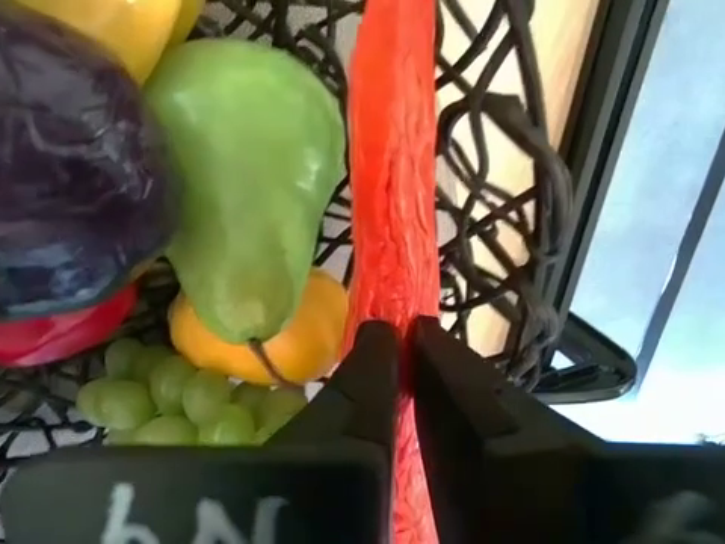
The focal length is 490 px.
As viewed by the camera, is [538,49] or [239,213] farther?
[538,49]

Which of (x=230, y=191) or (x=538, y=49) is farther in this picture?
(x=538, y=49)

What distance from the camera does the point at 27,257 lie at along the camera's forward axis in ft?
0.287

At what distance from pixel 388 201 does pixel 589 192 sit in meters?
0.198

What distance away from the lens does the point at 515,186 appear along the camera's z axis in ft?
0.862

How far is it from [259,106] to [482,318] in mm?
204

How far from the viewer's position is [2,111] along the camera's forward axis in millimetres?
79

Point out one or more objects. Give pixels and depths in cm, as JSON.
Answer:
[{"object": "red chilli", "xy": [397, 309], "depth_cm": 10.5}, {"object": "green pear", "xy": [246, 182], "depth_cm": 12.4}]

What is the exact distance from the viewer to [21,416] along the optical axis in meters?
0.192

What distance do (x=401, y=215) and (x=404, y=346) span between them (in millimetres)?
29

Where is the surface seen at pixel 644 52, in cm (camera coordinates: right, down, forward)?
(13.6, -10.6, 24.0)

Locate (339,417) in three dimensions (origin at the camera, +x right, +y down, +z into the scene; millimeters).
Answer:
(-3, 20, 66)

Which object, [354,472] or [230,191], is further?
[230,191]

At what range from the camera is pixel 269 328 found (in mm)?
134

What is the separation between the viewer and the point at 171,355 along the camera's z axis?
0.514 feet

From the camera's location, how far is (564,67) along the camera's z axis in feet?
0.782

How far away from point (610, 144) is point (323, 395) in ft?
0.790

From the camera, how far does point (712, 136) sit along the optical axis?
4.416ft
